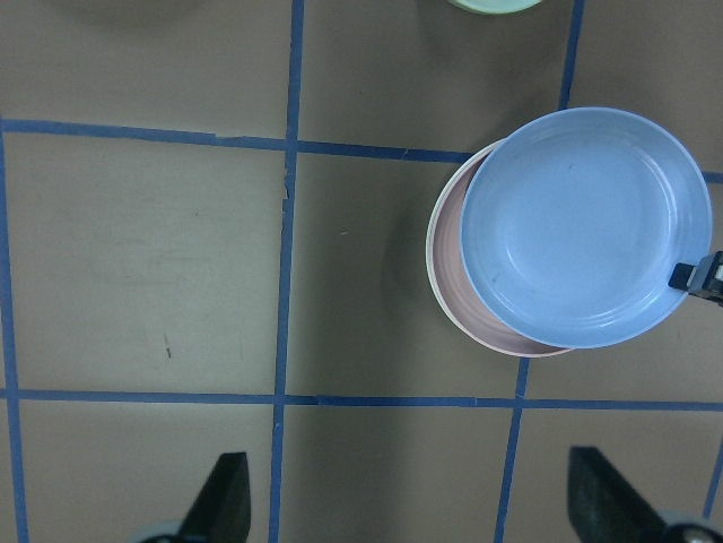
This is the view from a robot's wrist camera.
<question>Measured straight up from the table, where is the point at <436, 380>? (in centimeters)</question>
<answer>0.0cm</answer>
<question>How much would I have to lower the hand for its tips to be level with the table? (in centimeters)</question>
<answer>33.7cm</answer>
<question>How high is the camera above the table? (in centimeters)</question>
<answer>47.9cm</answer>
